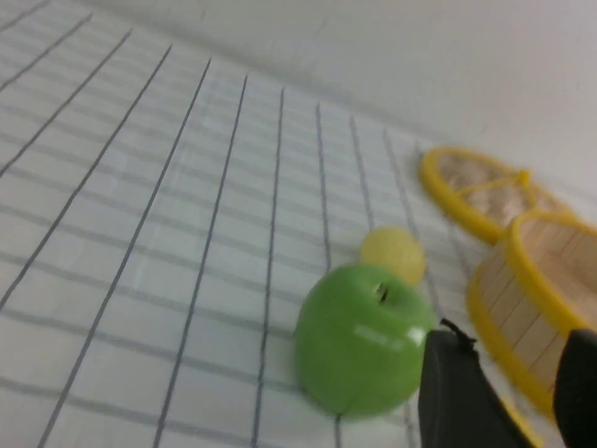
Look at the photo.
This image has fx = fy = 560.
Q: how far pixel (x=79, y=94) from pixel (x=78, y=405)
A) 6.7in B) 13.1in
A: B) 13.1in
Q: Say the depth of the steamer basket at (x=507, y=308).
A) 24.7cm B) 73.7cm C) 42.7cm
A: C) 42.7cm
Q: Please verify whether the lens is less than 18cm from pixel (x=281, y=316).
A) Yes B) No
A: B) No
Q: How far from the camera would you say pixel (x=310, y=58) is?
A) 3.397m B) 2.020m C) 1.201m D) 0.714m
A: D) 0.714m
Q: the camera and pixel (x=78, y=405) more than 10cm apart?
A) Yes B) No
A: A) Yes
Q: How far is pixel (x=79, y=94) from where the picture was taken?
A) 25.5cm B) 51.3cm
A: B) 51.3cm
